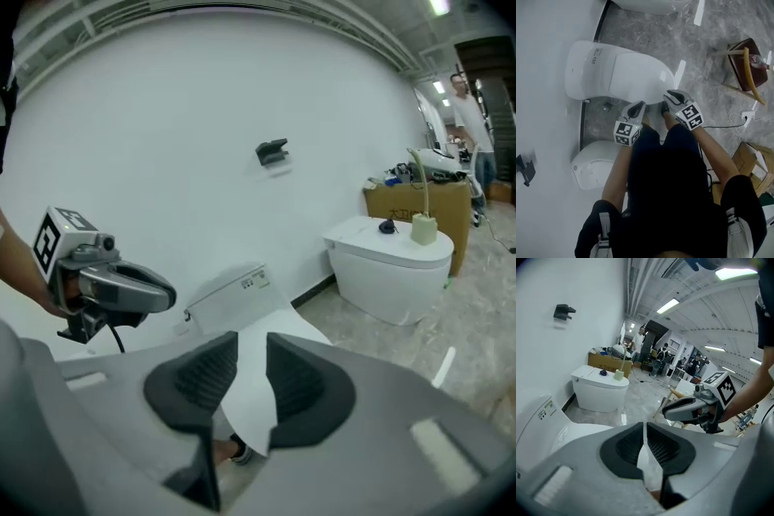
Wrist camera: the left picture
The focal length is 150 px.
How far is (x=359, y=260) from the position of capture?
2.378 feet

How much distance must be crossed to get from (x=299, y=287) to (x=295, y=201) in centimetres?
62.5

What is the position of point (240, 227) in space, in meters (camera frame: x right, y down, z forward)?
(-0.101, -0.177, 0.856)

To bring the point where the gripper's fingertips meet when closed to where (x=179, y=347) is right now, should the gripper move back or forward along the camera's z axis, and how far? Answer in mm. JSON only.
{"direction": "back", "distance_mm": 38}

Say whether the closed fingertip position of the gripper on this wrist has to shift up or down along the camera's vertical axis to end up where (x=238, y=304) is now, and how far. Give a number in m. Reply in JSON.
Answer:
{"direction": "down", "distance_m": 0.142}

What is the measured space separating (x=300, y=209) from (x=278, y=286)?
588 mm

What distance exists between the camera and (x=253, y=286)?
62.2 centimetres

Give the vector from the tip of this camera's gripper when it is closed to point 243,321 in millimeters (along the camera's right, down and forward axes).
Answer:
(-51, 216, 509)

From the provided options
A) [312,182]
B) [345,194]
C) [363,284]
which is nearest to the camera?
[363,284]

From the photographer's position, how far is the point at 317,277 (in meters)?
1.162

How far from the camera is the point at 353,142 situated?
1001 mm

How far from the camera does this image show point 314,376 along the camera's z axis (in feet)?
0.196

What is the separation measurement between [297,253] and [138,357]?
1039mm

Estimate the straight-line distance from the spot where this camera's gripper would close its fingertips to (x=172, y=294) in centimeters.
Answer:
9.4

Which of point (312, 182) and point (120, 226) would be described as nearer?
point (120, 226)

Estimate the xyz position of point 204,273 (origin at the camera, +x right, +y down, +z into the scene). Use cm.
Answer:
(-30.6, 9.1, 84.7)

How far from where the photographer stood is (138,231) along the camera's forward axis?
2.189 feet

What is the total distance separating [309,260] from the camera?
1088mm

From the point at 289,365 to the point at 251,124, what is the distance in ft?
3.520

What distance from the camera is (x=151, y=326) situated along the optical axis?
796 millimetres

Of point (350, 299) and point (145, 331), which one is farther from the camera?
point (350, 299)

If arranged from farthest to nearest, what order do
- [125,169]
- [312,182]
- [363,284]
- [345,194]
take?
[345,194] > [312,182] > [363,284] > [125,169]

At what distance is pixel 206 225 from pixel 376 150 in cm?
177.3

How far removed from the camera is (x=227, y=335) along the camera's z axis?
0.103 metres

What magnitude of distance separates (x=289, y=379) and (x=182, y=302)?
36.03 inches

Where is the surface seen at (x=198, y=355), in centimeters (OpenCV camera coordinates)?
(-3.0, 4.9, 6.5)

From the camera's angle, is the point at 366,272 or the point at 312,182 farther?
the point at 312,182
